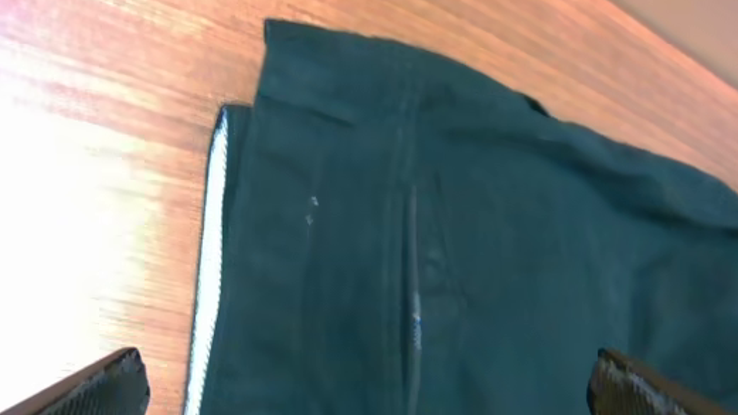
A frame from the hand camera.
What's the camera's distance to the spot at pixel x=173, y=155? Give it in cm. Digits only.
21.4
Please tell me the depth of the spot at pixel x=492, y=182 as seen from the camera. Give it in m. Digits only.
0.271
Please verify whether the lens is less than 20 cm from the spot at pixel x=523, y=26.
No.
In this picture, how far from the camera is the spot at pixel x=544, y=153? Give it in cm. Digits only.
28.6
